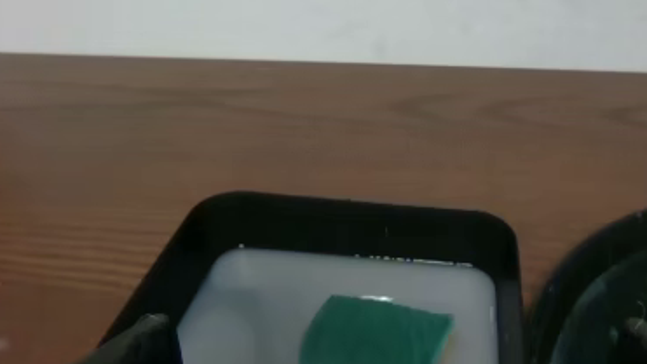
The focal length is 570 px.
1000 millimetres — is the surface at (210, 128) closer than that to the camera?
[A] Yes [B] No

A

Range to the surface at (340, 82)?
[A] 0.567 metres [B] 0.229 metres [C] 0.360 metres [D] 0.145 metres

A

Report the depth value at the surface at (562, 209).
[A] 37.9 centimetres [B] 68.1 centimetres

A

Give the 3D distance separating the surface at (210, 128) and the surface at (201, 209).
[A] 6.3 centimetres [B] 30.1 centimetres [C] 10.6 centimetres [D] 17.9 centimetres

D

